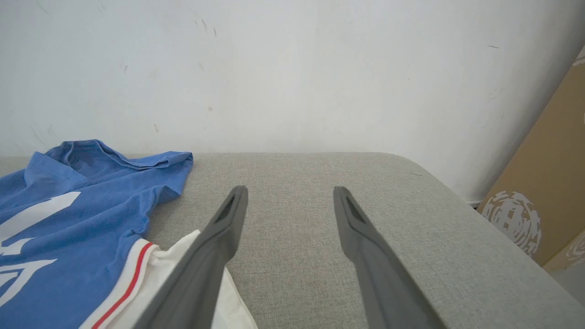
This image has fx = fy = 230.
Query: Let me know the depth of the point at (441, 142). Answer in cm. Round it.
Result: Its depth is about 64 cm.
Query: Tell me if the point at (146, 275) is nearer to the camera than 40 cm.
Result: yes
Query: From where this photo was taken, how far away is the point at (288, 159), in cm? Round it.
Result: 41 cm or so.
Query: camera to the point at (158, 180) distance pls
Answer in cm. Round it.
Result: I'd say 30 cm.
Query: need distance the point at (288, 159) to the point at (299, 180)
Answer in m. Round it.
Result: 0.08 m
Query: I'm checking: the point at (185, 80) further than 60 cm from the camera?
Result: no
